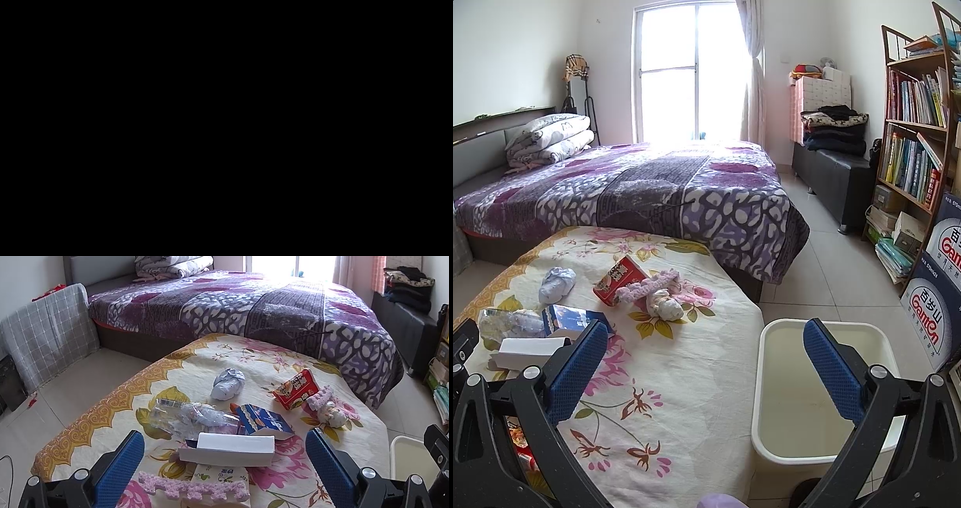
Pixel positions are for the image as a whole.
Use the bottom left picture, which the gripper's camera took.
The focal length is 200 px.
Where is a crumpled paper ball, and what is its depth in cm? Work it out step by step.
Location: (228, 383)
Edge pixels: (224, 400), (232, 367)
Size in pixels = √((232 − 224)² + (400 − 367)²) = 34 px
Physical size ≈ 7.2 cm
Distance from the camera = focal length × physical size ÷ size in pixels = 200 × 7.2 ÷ 34 = 42.4 cm
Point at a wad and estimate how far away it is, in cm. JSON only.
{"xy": [329, 413], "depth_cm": 33.0}
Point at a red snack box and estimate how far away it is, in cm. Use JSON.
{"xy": [297, 389], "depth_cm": 36.9}
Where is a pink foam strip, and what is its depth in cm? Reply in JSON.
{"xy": [193, 487], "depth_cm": 21.0}
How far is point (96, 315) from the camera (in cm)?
106.6
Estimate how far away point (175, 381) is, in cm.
46.8
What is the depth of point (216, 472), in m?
0.26
